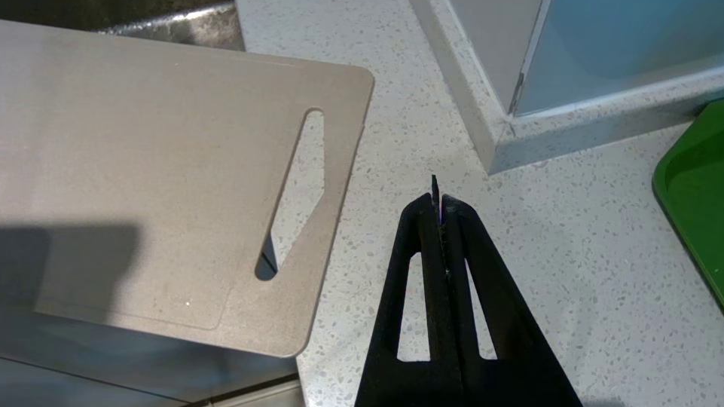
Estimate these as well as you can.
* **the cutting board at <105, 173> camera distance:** 0.42 m.
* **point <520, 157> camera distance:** 0.39 m.
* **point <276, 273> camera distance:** 0.37 m.
